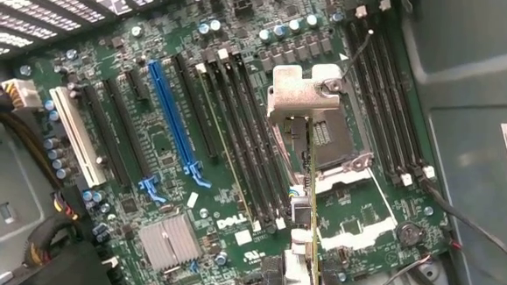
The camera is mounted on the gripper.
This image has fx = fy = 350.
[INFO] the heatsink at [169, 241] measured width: 4.6cm.
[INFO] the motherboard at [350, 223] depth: 31.6cm.
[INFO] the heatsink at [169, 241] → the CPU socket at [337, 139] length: 17.3cm.
